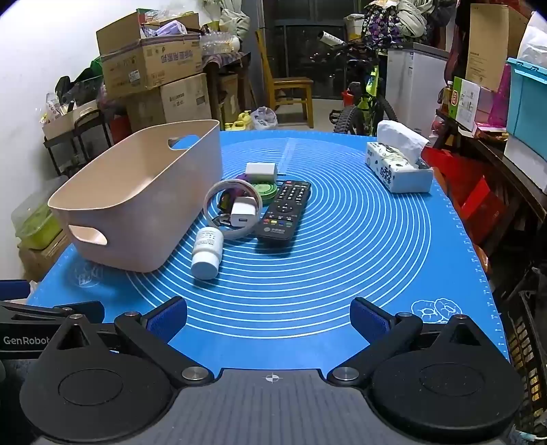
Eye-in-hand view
[request] Let me know the depth of pixel [406, 159].
[reply] 39.9 cm.
[request] What is the depth value of pixel [420, 182]?
[reply] 40.0 cm.
[request] What's the distance from my viewpoint to pixel [387, 40]?
[reply] 101.7 cm.
[request] Check: pixel [385, 105] nearer than 300 cm to camera?
[reply] Yes.
[request] Depth ordering question: pixel [412, 101] in front of pixel [61, 230] relative to the camera?
[reply] No.
[request] Estimate depth: pixel [326, 305].
[reply] 26.2 cm.
[request] Based on this photo, what's the distance between pixel [412, 101] and pixel [61, 230]?
[reply] 190.8 cm.
[request] Roughly how far is pixel [385, 105] from pixel [387, 40] in the actual scene?
[reply] 42.7 cm.
